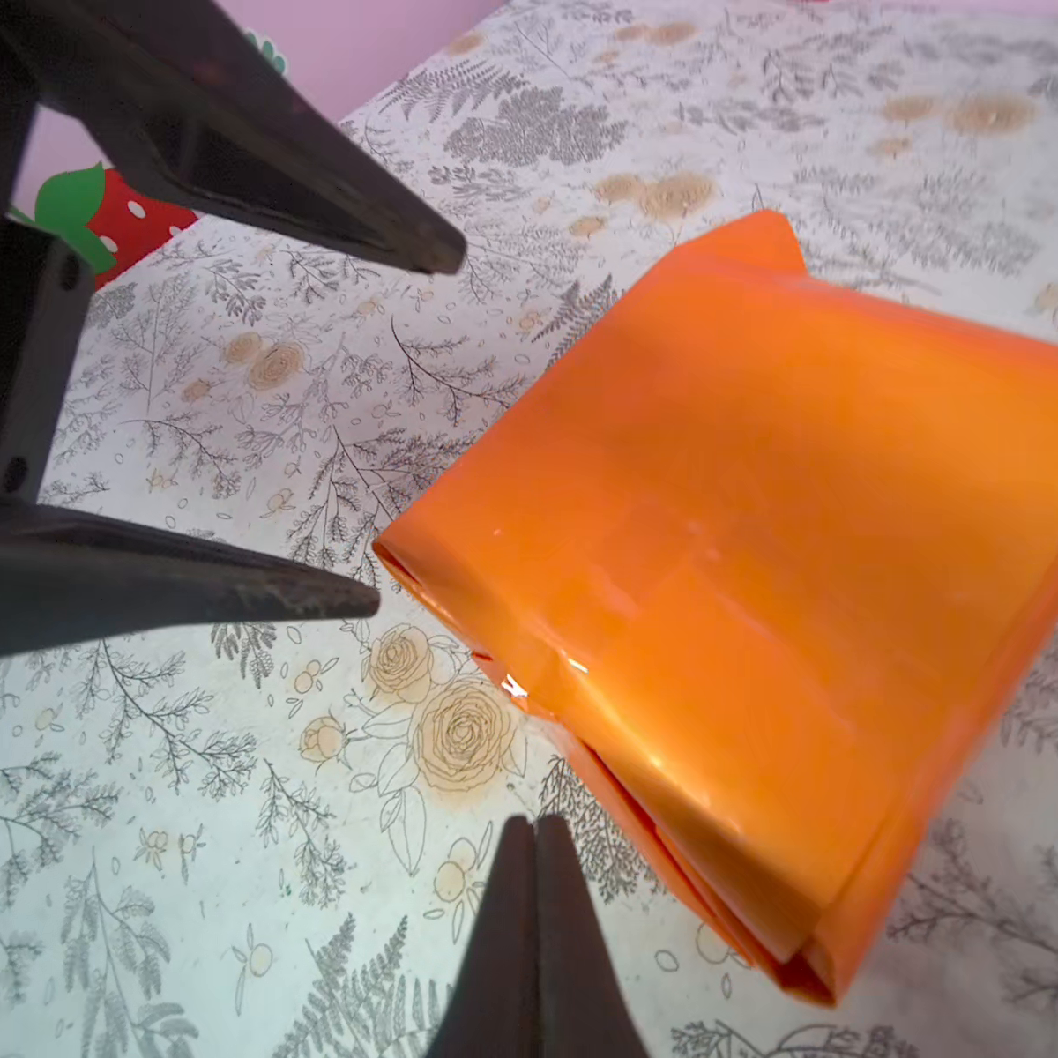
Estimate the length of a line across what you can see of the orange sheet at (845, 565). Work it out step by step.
Actual size ~ 13.6 cm
Edges: (536, 384), (1025, 670)
Size in pixels = sqrt((1025 - 536)**2 + (670 - 384)**2) = 566 px
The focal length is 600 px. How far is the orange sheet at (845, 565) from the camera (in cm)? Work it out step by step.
Distance = focal length * actual size / size in pixels = 600 * 13.6 / 566 = 14.4 cm
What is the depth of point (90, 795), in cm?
24.1
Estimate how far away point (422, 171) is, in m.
0.46
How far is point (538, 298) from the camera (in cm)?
34.1
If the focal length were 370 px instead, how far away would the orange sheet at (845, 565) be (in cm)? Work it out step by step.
Distance = focal length * actual size / size in pixels = 370 * 13.6 / 566 = 8.9 cm
